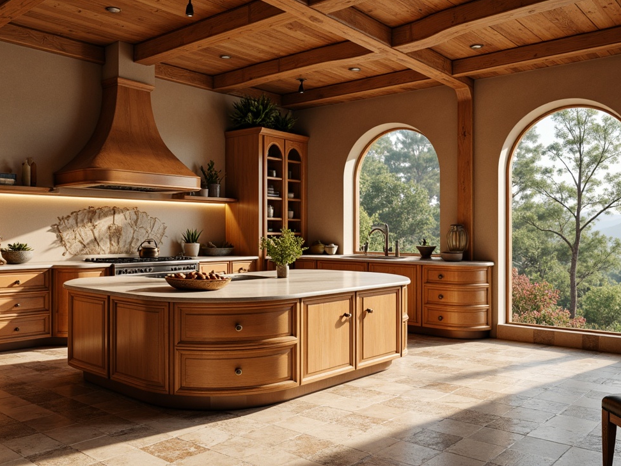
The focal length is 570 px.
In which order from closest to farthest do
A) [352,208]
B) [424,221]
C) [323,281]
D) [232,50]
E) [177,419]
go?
[177,419], [323,281], [232,50], [352,208], [424,221]

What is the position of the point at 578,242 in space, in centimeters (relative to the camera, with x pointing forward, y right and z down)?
(900, 402, 14)

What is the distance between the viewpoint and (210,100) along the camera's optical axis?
782 centimetres

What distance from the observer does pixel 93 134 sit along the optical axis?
6341 millimetres

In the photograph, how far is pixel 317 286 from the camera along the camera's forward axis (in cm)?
431

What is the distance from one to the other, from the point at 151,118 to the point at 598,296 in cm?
693

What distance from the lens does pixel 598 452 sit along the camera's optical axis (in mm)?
3237

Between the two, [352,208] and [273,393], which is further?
[352,208]

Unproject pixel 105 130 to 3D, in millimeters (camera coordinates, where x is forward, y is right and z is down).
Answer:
(6195, -2285, -1143)

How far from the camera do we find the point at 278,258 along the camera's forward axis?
15.6ft

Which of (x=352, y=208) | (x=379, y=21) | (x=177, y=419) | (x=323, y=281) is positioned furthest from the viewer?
(x=352, y=208)

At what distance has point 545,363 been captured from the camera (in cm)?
557

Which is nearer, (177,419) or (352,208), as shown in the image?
(177,419)

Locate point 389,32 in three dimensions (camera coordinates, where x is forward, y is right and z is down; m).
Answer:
(5.72, 0.78, -1.97)

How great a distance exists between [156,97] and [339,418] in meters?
4.92

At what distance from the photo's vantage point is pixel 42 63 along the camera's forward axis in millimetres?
5945

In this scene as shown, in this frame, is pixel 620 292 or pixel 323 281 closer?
pixel 323 281

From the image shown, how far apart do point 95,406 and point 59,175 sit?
308 centimetres

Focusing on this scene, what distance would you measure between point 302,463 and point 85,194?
4.52m

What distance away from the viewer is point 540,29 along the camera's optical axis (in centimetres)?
582

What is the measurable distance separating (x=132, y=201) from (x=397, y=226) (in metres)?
6.48

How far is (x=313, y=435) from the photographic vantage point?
11.1ft

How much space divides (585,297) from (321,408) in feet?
21.3
